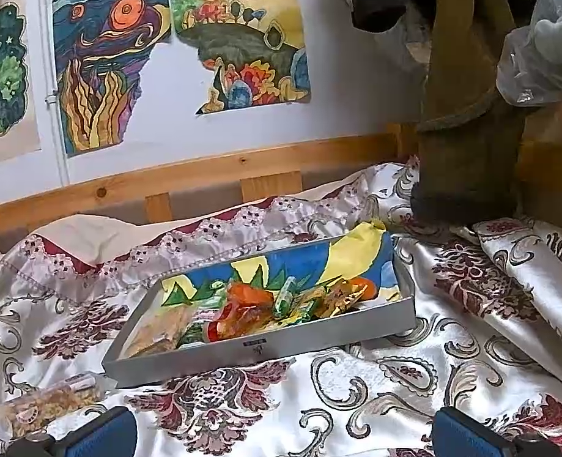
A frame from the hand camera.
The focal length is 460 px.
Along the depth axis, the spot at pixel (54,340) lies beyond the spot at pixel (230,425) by 0.241m.
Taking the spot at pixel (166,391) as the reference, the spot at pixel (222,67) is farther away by 0.481m.
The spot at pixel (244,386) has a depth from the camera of 0.422m.
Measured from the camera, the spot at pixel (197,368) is 0.472m away.
